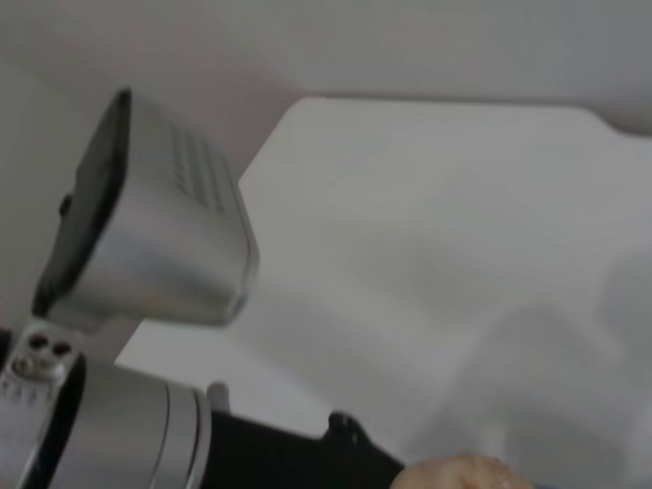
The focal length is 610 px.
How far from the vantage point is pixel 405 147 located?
23.45 inches

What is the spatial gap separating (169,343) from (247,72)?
336mm

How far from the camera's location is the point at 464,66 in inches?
20.36

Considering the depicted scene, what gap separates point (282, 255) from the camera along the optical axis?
2.030 feet

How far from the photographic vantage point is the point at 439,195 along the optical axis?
1.747 feet

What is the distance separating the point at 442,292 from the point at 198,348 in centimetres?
26.9

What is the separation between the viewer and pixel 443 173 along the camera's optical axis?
0.543 metres

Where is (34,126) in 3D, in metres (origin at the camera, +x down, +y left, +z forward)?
(-0.192, 0.481, 1.002)

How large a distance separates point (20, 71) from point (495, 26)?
79.3cm

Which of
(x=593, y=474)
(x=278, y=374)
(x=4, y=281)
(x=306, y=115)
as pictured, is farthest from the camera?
(x=4, y=281)

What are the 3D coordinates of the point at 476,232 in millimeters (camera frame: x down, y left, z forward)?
(-10, -112, 485)

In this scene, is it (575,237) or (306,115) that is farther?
(306,115)

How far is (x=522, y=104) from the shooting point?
523 mm

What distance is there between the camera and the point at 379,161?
1.998 ft

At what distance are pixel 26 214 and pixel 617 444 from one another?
96.9 centimetres

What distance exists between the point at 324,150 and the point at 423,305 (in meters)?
0.264

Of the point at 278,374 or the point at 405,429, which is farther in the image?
the point at 278,374

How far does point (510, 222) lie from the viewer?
1.540 feet

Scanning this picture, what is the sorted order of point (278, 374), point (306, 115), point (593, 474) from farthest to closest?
point (306, 115) > point (278, 374) > point (593, 474)

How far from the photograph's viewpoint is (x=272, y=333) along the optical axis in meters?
0.562

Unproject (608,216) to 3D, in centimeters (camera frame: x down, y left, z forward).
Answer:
(-2.0, -18.7, 42.2)

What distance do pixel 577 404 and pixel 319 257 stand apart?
0.280 m

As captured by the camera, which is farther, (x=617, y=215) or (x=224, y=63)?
(x=224, y=63)
